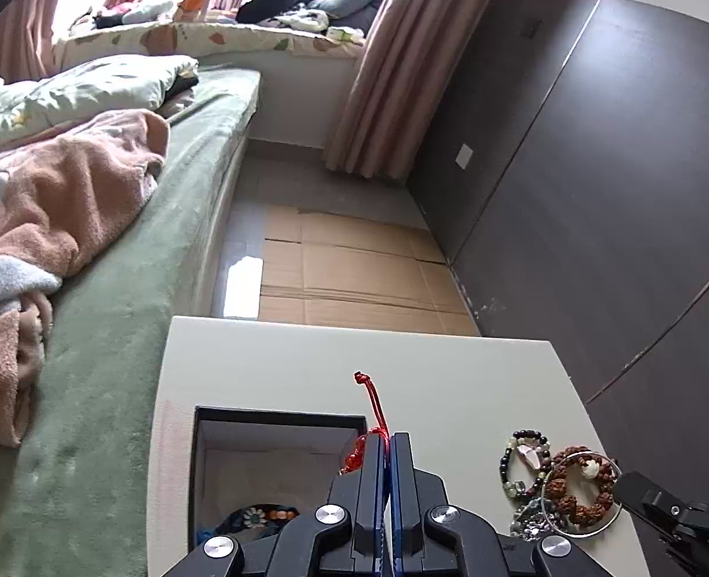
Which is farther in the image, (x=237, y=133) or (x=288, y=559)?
(x=237, y=133)

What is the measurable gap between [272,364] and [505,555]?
246 mm

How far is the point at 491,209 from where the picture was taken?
1.105 m

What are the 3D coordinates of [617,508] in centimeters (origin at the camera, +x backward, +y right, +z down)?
(-23.9, 27.0, 21.3)

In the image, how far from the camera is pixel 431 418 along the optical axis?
0.932ft

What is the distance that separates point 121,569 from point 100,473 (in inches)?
2.63

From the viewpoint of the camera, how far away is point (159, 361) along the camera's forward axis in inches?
10.14

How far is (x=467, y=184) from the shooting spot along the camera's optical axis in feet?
4.136

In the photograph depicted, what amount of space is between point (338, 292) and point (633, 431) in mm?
846

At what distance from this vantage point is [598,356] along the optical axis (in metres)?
0.647

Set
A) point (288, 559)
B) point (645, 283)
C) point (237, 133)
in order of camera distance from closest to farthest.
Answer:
1. point (288, 559)
2. point (645, 283)
3. point (237, 133)

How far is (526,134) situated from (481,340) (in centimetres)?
89.2

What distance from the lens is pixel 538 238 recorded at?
34.94 inches

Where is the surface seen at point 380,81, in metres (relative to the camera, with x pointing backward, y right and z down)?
(-1.305, 0.088, -0.867)

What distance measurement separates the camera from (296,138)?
1595 millimetres

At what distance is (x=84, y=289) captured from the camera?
0.277 meters

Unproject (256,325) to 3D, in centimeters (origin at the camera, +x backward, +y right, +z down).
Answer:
(-30.7, -8.7, 3.1)

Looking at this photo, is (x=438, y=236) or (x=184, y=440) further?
(x=438, y=236)

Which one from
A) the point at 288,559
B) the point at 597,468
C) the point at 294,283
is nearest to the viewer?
the point at 288,559

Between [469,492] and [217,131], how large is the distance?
0.733 metres

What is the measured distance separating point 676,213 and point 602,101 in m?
0.378

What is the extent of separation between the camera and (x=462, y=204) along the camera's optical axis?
1273 mm

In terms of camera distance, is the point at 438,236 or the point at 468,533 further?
the point at 438,236
